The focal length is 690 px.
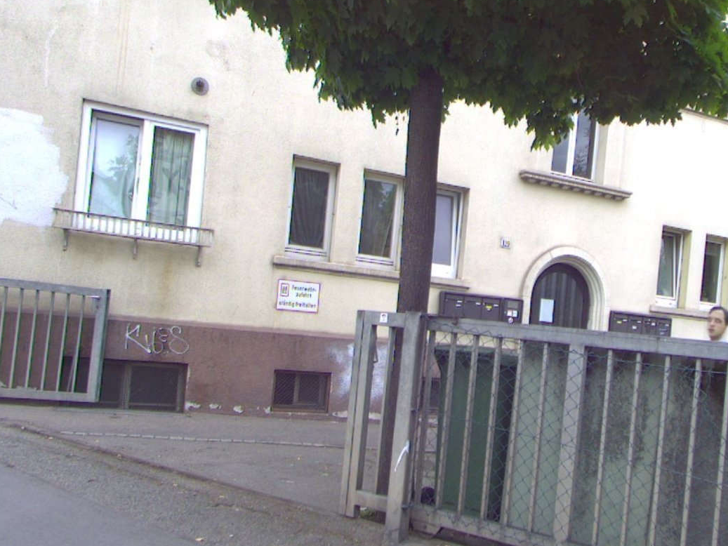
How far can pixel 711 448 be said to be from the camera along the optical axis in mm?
3019

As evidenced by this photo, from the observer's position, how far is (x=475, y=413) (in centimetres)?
370

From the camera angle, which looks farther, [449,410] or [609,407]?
[449,410]

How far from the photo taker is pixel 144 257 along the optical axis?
7711mm

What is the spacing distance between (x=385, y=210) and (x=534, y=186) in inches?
79.8

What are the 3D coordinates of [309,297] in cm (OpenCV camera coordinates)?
(-60, 28, 821)

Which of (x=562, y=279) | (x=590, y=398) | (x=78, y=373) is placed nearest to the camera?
(x=590, y=398)

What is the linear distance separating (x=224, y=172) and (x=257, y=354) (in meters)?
1.98

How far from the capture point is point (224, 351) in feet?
25.7

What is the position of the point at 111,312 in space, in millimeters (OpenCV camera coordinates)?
(-2583, 414, 7611)

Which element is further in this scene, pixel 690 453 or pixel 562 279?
pixel 562 279

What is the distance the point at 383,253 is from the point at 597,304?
3143 millimetres

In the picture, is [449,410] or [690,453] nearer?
[690,453]

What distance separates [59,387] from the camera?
7238mm

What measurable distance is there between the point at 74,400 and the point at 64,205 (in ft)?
6.19

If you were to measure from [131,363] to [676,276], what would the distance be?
25.2ft

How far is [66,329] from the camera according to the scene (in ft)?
24.1

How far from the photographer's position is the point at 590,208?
370 inches

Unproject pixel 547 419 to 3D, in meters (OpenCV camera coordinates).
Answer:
(0.95, 0.73, 3.47)

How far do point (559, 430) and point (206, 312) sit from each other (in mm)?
5202

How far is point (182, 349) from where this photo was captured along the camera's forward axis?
7.69 m

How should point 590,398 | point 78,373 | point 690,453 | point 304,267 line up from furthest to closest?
1. point 304,267
2. point 78,373
3. point 590,398
4. point 690,453

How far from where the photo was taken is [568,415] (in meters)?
3.41
